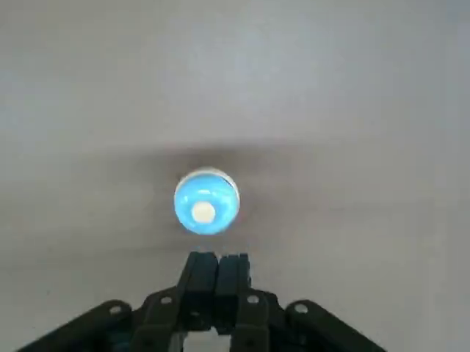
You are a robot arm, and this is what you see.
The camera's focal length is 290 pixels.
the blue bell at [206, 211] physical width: 6.0 centimetres
